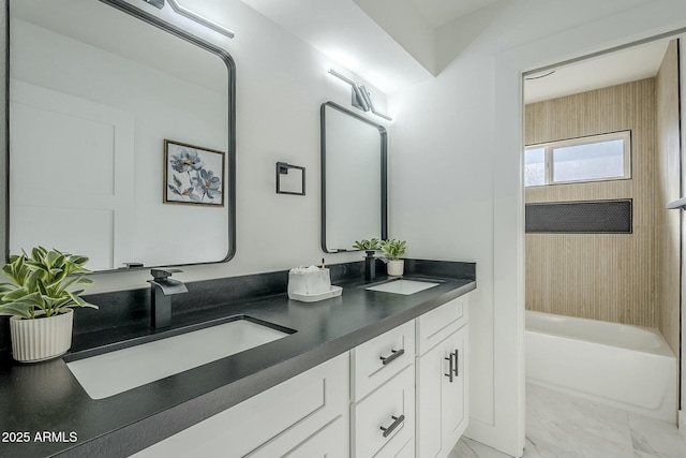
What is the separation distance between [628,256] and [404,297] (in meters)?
2.88

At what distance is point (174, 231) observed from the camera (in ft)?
3.90

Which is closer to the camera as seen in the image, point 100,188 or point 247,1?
point 100,188

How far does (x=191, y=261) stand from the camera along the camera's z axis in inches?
48.3

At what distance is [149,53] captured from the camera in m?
1.13

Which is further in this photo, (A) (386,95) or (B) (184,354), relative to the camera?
(A) (386,95)

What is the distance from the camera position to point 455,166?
206 cm

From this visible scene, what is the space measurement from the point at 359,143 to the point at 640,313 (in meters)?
3.08

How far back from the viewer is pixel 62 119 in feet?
3.07

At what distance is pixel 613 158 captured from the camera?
10.2 ft

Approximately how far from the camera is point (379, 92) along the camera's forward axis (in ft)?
7.60

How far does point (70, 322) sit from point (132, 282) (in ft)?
0.95

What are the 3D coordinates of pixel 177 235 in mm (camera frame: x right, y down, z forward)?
(-618, 24, 1195)

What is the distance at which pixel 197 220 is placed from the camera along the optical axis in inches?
49.3

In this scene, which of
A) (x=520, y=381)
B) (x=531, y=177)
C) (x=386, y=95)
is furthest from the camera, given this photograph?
(x=531, y=177)

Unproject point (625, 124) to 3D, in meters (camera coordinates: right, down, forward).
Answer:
(2.69, -0.99, 3.05)

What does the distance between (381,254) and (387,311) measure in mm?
984

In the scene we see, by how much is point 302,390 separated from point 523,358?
1.62m

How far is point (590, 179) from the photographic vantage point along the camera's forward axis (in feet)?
10.7

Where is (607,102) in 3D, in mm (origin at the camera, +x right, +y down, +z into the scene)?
(2585, -1238, 3135)

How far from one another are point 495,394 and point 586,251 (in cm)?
221

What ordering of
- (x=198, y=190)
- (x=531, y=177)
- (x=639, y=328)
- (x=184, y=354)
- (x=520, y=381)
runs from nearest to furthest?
(x=184, y=354)
(x=198, y=190)
(x=520, y=381)
(x=639, y=328)
(x=531, y=177)

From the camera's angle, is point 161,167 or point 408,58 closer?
point 161,167
